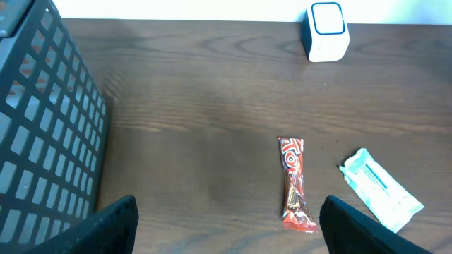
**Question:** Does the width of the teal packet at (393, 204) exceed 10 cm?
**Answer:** No.

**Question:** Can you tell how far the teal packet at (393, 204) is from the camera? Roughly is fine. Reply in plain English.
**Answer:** I'd estimate 37 cm.

